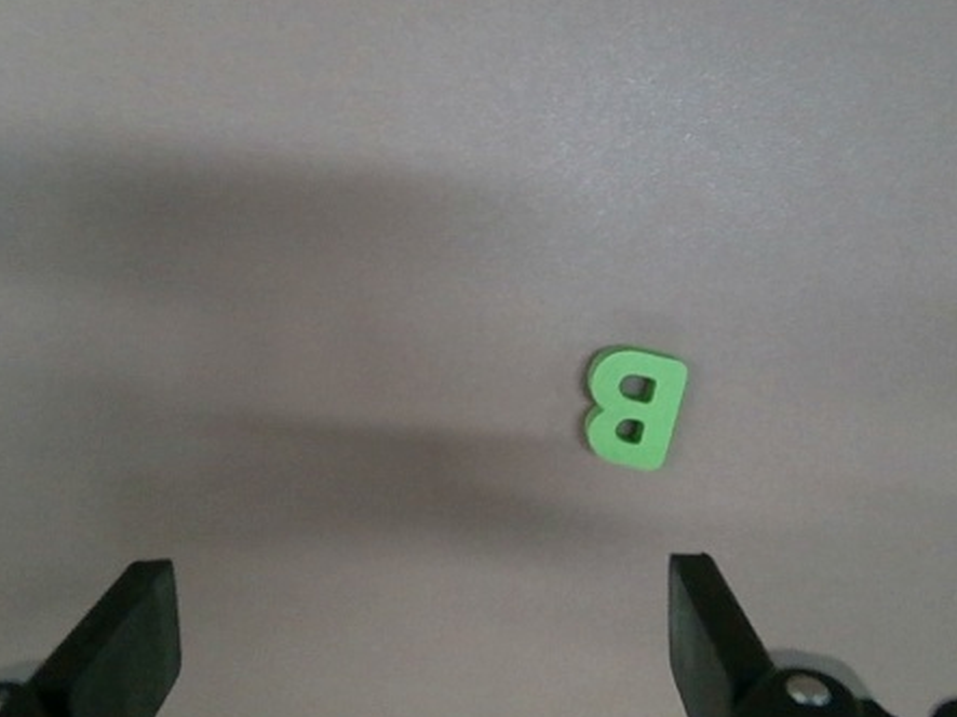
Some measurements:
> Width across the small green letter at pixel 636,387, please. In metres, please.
0.024 m
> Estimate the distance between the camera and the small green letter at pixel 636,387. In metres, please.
0.227 m
